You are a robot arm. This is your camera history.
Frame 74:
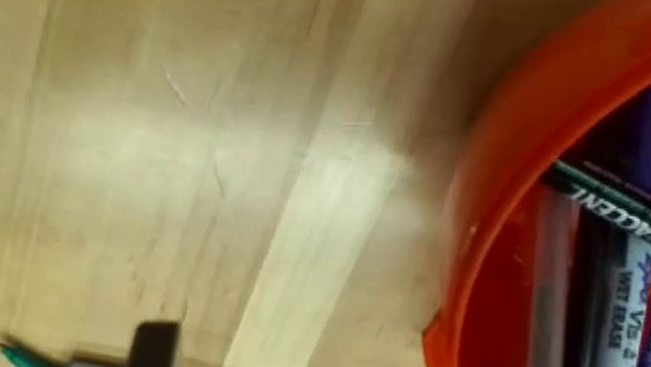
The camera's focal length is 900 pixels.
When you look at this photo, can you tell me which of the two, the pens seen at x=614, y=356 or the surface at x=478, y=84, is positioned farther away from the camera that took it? surface at x=478, y=84
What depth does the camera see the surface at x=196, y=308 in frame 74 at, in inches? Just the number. 11.3
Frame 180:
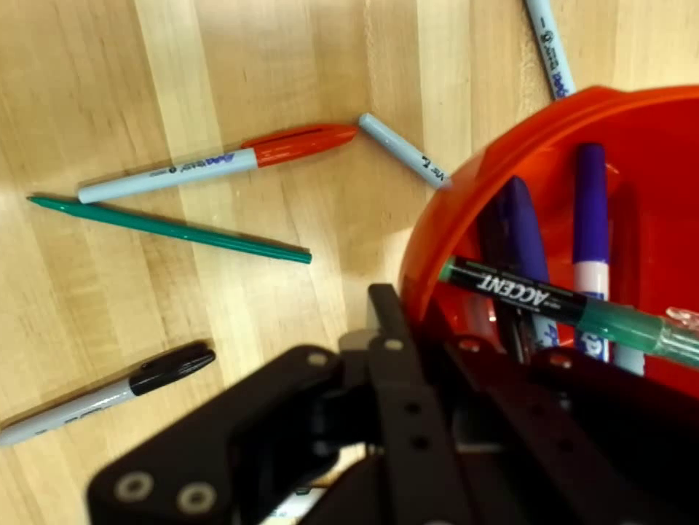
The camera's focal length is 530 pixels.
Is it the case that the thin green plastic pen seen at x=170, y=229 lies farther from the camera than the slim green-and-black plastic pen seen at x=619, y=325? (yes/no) yes
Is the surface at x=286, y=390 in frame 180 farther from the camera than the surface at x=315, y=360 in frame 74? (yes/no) no
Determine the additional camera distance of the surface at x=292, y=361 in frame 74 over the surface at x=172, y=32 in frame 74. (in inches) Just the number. 2.2
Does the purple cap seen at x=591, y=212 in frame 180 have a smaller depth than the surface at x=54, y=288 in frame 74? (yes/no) yes
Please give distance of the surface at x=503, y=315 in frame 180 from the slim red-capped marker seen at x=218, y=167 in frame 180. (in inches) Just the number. 6.2
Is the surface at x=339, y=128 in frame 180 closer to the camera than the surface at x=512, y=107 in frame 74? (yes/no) no
